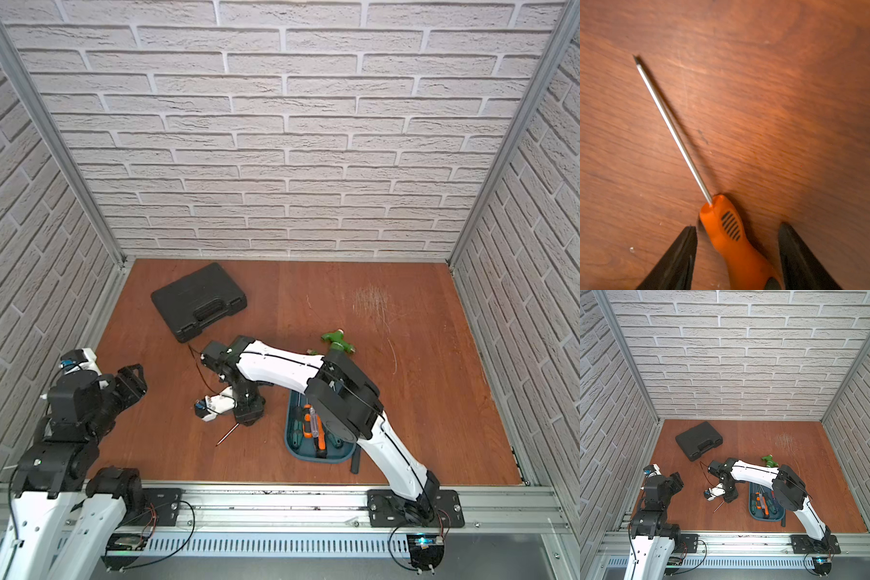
**Question:** Which is farther from the spot the photo was taken from, the spot at (610, 101) or the spot at (842, 122)?
**Answer:** spot at (610, 101)

**Question:** Looking at this photo, what's the depth of the orange-handled screwdriver @ (732, 242) (centimeters)? Roughly is fine. Just the number.
**Answer:** 8

**Question:** is the spot at (624, 193) more distant from the lens than the spot at (691, 269)
**Answer:** Yep

**Question:** Judging by depth only, is the spot at (727, 149) nearer to the viewer than the spot at (827, 12)?
**Answer:** Nope

